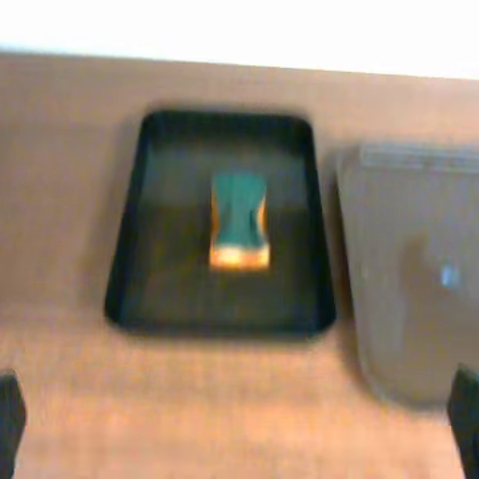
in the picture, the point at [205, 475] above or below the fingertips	Below.
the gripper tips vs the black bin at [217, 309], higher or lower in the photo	Lower.
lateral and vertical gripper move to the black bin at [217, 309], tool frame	1.9 centimeters left and 14.9 centimeters down.
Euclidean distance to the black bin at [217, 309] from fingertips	28.6 centimeters.
